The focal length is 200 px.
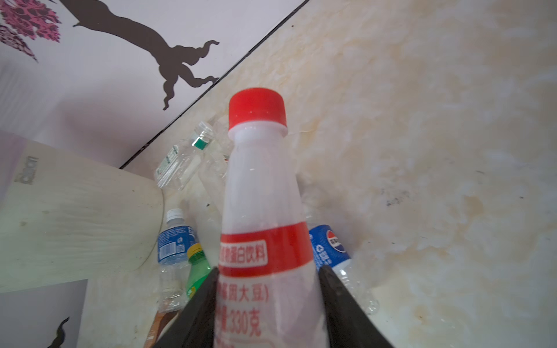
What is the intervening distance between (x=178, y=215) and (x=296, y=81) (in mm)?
336

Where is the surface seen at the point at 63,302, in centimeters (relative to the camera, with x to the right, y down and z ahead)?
(-61.8, 38.6, 58.3)

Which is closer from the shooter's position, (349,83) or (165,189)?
(349,83)

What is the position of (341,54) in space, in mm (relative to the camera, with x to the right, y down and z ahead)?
(120, -176, 330)

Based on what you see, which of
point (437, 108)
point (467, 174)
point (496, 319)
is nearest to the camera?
point (496, 319)

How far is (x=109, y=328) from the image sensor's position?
1.517ft

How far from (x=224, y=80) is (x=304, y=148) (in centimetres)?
30.9

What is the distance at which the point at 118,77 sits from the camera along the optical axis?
0.496 m

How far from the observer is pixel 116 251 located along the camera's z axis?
398 millimetres

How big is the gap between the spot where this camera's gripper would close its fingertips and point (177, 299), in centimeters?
31.4

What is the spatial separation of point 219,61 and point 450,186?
531 mm

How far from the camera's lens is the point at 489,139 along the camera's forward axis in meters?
0.201

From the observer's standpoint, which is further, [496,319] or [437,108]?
[437,108]

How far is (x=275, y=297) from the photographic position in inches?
2.57

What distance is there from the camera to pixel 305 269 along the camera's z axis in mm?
73

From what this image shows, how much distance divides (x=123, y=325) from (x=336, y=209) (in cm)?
53.8

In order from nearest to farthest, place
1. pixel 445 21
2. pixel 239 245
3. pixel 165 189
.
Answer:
pixel 239 245
pixel 445 21
pixel 165 189

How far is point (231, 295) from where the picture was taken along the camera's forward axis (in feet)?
0.222

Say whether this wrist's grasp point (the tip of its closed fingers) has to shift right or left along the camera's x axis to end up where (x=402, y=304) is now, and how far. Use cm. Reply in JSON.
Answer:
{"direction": "right", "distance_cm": 13.7}

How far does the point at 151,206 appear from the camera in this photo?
460 millimetres

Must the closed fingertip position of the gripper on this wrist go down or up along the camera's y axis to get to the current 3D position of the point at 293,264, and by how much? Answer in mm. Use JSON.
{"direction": "up", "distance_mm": 17}

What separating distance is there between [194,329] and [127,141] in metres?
0.756

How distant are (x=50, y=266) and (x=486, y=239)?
59.6cm

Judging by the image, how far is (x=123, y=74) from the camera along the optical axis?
19.37 inches

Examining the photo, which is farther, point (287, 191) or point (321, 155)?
point (321, 155)

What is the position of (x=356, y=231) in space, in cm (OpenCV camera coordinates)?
(10.7, 7.8, 24.3)

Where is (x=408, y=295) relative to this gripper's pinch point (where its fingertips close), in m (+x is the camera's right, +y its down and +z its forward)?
(0.144, 0.075, 0.106)
